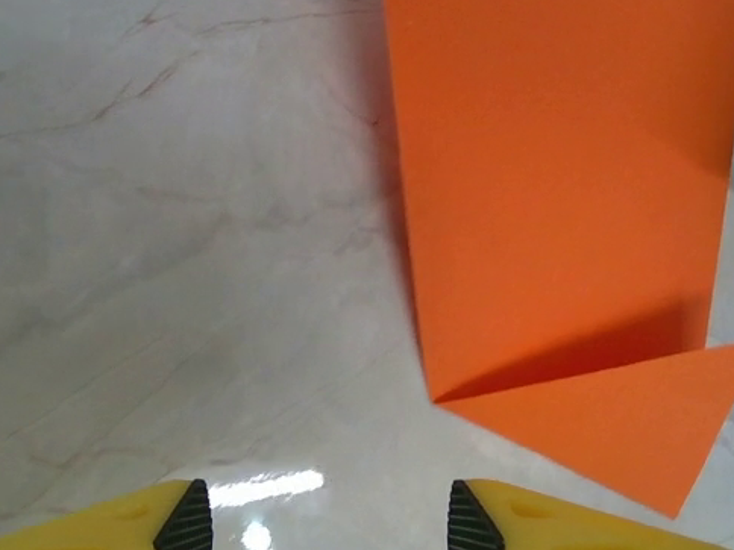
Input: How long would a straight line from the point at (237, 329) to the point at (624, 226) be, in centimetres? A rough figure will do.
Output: Approximately 10 centimetres.
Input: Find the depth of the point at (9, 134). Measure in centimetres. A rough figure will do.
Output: Approximately 9 centimetres.
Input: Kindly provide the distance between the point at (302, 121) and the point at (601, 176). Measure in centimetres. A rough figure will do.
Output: Approximately 7 centimetres.
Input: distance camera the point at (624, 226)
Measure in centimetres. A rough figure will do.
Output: Approximately 15 centimetres.
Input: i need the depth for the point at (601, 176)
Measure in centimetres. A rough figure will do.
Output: Approximately 14 centimetres.
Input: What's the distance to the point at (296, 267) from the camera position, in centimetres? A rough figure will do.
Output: Approximately 12 centimetres.
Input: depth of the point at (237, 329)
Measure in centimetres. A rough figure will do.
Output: Approximately 11 centimetres.
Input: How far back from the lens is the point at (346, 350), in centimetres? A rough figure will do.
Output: Approximately 13 centimetres.
